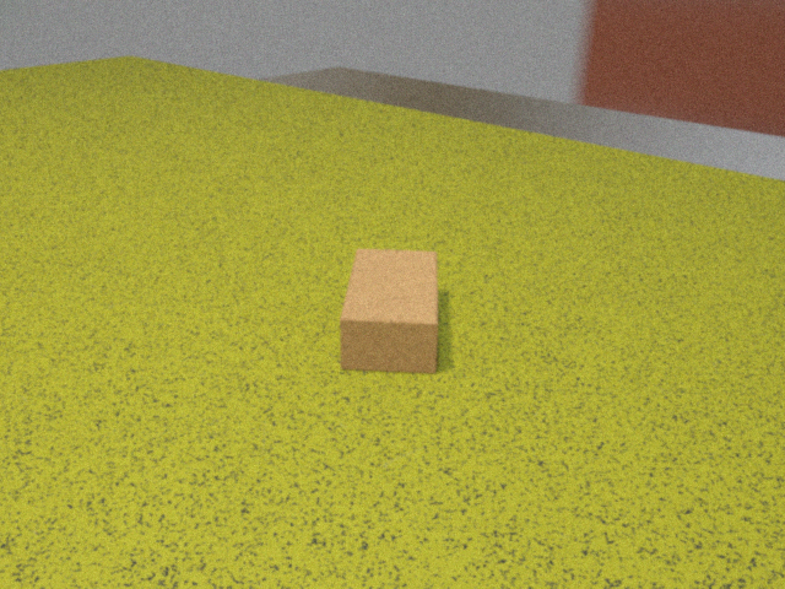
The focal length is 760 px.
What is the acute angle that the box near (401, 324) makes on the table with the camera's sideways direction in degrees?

87 degrees.

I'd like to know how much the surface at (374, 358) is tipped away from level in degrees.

90 degrees.

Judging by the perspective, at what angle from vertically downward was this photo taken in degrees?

65 degrees.

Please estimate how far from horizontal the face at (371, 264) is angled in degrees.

0 degrees.

